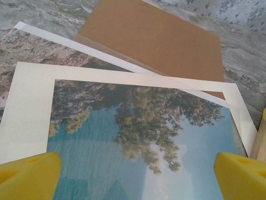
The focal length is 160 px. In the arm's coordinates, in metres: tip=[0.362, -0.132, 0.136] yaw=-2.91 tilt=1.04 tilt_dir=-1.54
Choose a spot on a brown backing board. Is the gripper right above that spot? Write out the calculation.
Brown backing board: at (154, 37)
Where the gripper would land: (105, 181)
Offset right in the image ≈ 0.073 m
Offset up in the image ≈ 0.274 m
Image right, in the arm's axes = (cos(yaw), sin(yaw)) = (cos(-2.91), sin(-2.91)) = (-0.973, -0.230)
Image up, in the arm's axes = (-sin(yaw), cos(yaw)) = (0.230, -0.973)
Move = offset right · image right + offset up · image up = 0.073 · (-0.973, -0.230) + 0.274 · (0.230, -0.973) = (-0.008, -0.283) m
Goal = tip + move = (0.362, -0.132) + (-0.008, -0.283) = (0.354, -0.415) m
Length of the move = √((-0.008)² + (-0.283)²) = 0.283 m
Lined up (within 0.02 m)? 0.283 ≥ 0.02, so no
